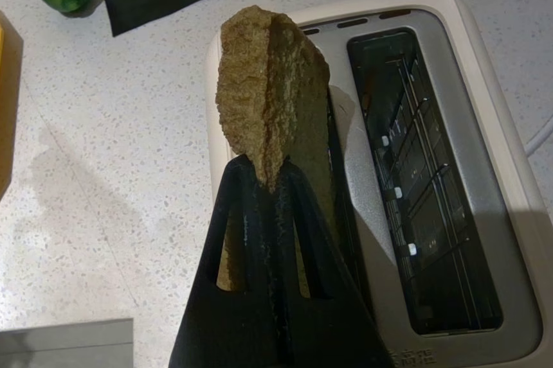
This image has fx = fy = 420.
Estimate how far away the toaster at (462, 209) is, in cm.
15.5
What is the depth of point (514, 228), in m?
0.153
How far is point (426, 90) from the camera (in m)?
0.186
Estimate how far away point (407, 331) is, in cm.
15.0
